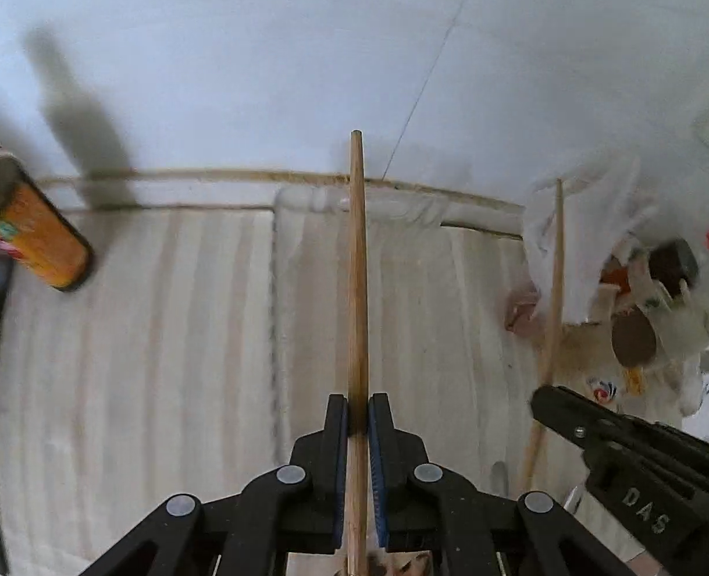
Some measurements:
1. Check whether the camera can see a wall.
Yes.
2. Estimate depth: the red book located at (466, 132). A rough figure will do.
This image doesn't seem to have a red book in it.
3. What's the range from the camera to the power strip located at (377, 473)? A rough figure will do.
No power strip in view, so I can't say.
